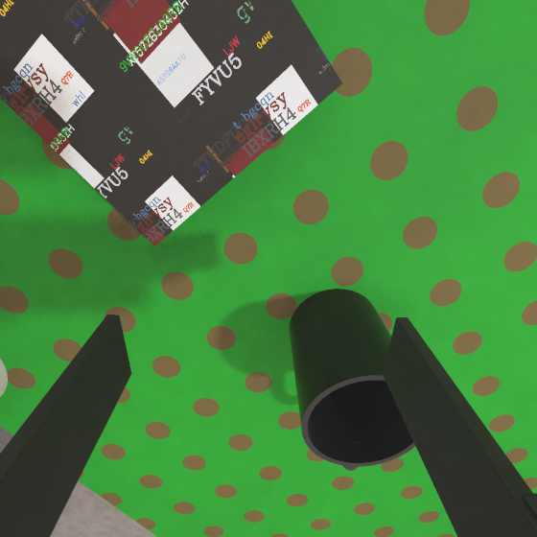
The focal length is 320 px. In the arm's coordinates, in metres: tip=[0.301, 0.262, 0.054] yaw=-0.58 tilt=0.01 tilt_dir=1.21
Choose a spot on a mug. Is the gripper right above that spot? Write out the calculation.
Mug: pixel (335, 360)
Spot straight below the gripper: (260, 232)
Offset right in the picture: about 0.039 m
Offset up in the picture: about -0.044 m
Picture right, in the arm's axes = (cos(yaw), sin(yaw)) = (cos(-0.58), sin(-0.58)) = (0.836, -0.548)
Picture up, in the arm's axes = (-sin(yaw), cos(yaw)) = (0.548, 0.836)
Move = offset right * picture right + offset up * picture up = 0.039 * (0.836, -0.548) + (-0.044) * (0.548, 0.836) = (0.008, -0.058) m
Target = tip + move = (0.301, 0.262) + (0.008, -0.058) = (0.309, 0.204) m
Length of the move = sqrt(0.008^2 + (-0.058)^2) = 0.059 m
Lined up (within 0.02 m)? 0.059 >= 0.02, so no
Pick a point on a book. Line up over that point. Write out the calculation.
Book: pixel (160, 92)
Spot straight below the gripper: (260, 232)
Offset right in the picture: about -0.049 m
Offset up in the picture: about 0.077 m
Picture right, in the arm's axes = (cos(yaw), sin(yaw)) = (cos(-0.58), sin(-0.58)) = (0.836, -0.548)
Picture up, in the arm's axes = (-sin(yaw), cos(yaw)) = (0.548, 0.836)
Move = offset right * picture right + offset up * picture up = -0.049 * (0.836, -0.548) + 0.077 * (0.548, 0.836) = (0.001, 0.091) m
Target = tip + move = (0.301, 0.262) + (0.001, 0.091) = (0.302, 0.353) m
Length of the move = sqrt(0.001^2 + 0.091^2) = 0.091 m
Lined up before the move (within 0.02 m)? 0.091 >= 0.02, so no
